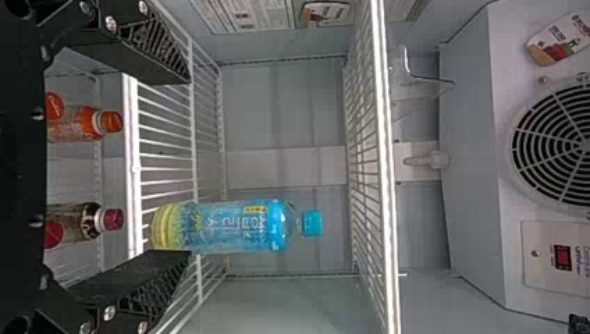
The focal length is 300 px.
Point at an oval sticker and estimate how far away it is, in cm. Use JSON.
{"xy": [560, 38], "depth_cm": 39.7}
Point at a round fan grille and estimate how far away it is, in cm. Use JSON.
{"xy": [550, 149], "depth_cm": 39.8}
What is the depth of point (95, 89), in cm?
68.5
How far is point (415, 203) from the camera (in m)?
0.66
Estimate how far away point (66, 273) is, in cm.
61.6
